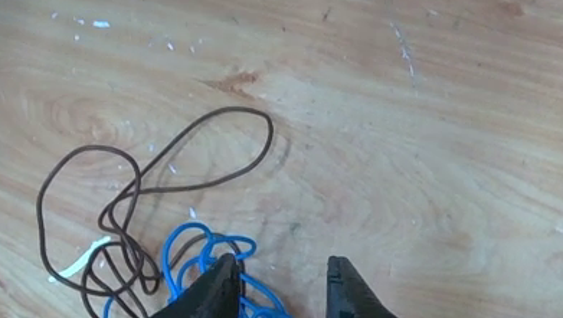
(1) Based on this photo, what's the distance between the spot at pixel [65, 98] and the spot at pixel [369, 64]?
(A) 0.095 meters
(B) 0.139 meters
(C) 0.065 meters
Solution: B
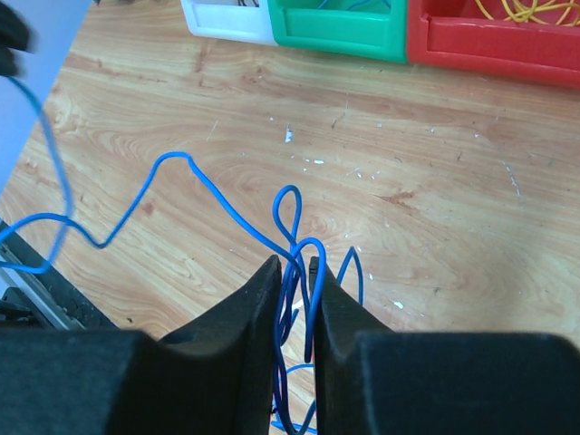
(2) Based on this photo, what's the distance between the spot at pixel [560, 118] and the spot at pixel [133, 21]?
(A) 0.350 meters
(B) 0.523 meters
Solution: B
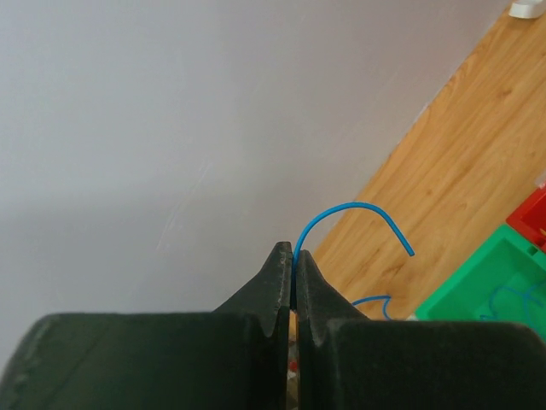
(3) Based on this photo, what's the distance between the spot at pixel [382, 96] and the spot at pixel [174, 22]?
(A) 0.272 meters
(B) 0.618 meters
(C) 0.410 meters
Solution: A
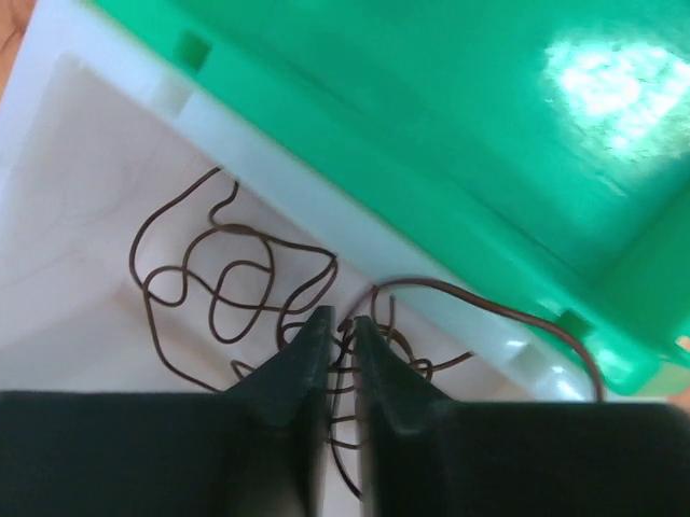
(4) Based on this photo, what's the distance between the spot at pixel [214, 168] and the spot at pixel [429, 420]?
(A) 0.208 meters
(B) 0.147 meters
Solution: B
